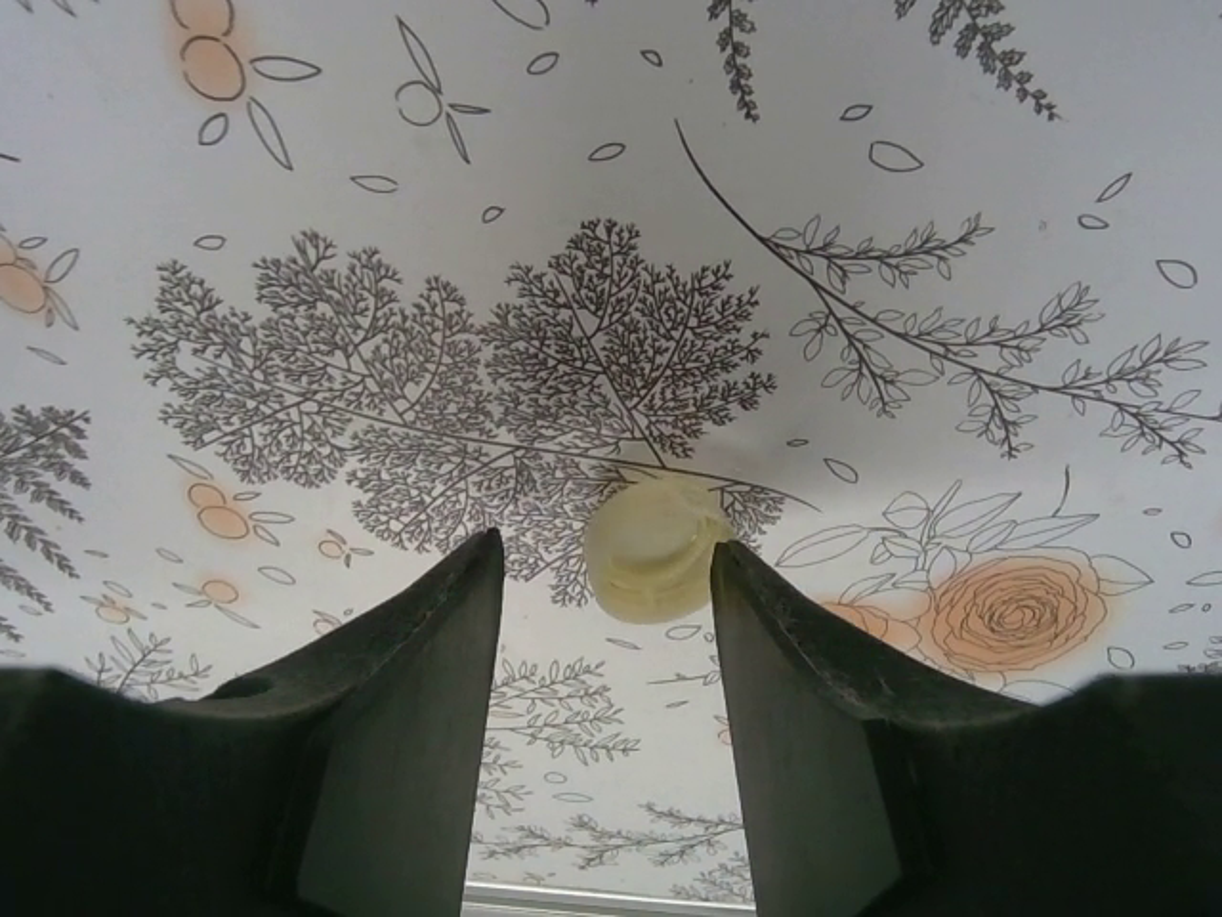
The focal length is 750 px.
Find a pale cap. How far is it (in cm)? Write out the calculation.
Location: (653, 551)
Edge pixels: (590, 584), (725, 516)
Size in pixels = sqrt((725 - 590)**2 + (584 - 516)**2) = 151 px
Actual size ~ 3.4 cm
Depth = focal length * actual size / size in pixels = 750 * 3.4 / 151 = 16.9 cm
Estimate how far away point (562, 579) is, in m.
0.172
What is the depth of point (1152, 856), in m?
0.033
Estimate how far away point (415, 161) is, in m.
0.119
